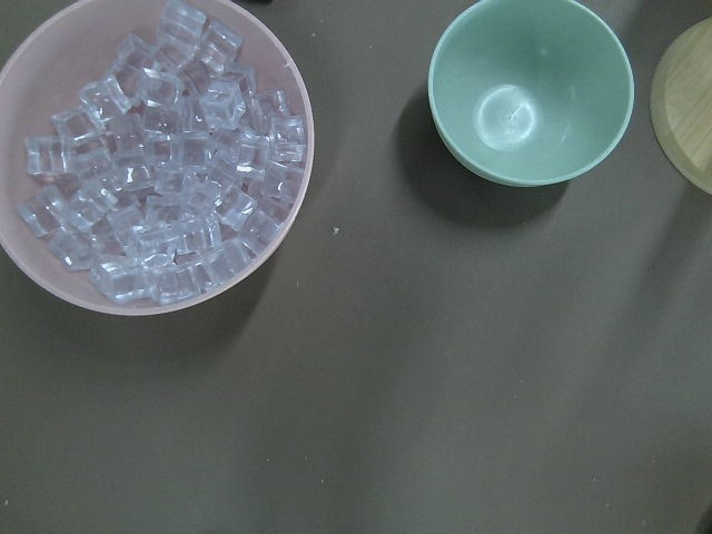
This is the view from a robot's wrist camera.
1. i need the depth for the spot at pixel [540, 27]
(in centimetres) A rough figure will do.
36cm
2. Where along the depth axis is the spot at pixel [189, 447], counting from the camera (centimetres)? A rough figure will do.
37cm
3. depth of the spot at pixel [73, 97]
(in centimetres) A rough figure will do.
34cm
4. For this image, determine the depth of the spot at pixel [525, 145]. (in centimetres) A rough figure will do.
38cm
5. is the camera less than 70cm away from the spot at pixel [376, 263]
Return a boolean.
True
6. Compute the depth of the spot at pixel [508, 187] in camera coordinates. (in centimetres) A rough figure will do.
39cm
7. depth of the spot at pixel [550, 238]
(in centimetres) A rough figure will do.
38cm
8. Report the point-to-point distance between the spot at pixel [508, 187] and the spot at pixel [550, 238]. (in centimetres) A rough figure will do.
5cm
